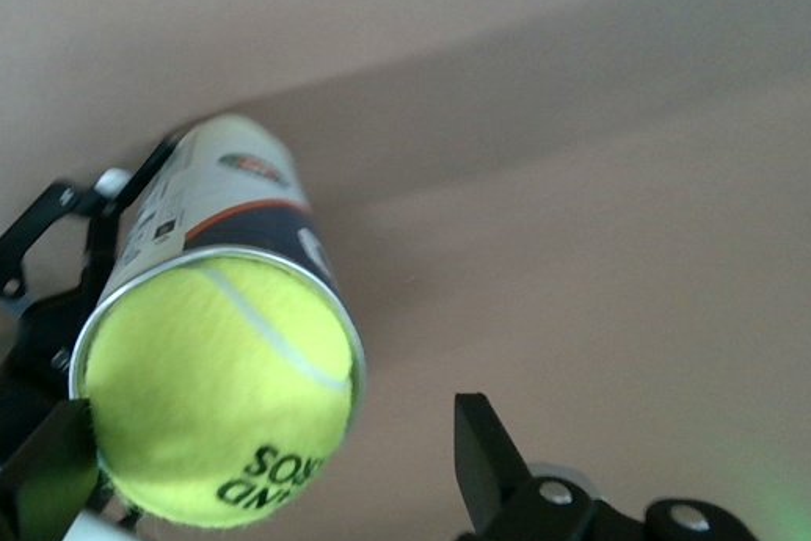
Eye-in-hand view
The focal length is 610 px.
(1) Is the yellow-green tennis ball inside 1.4 centimeters of the manipulator's finger tips?
a: No
b: Yes
Solution: a
(2) Find the offset of the can from the fingertip point, expressed in the gripper frame.
a: 1.8 centimeters to the left / 5.2 centimeters down / 3.8 centimeters forward
b: 1.8 centimeters to the left / 5.2 centimeters up / 3.8 centimeters forward
Solution: b
